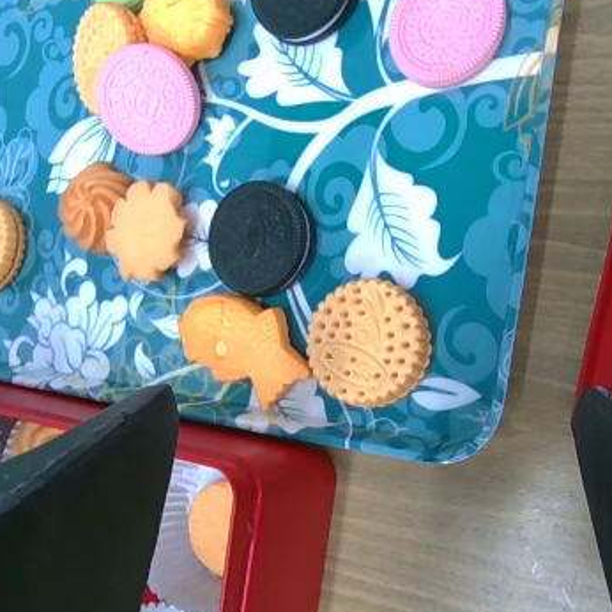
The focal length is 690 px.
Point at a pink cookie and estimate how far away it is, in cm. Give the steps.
Pixel: (451, 16)
Opposite edges: (391, 30), (503, 30)
Size in the image = 503 - 391 = 112 px
Physical size ≈ 4.3 cm
Distance from the camera = focal length × physical size / size in the image = 690 × 4.3 / 112 = 26.5 cm
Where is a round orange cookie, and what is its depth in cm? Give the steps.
Pixel: (211, 512)
Opposite edges: (205, 565), (214, 484)
Size in the image = √((214 - 205)² + (565 - 484)²) = 81 px
Physical size ≈ 3.4 cm
Distance from the camera = focal length × physical size / size in the image = 690 × 3.4 / 81 = 29.0 cm
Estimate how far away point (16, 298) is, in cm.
35.0
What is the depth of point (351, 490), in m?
0.274
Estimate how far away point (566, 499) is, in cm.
24.0
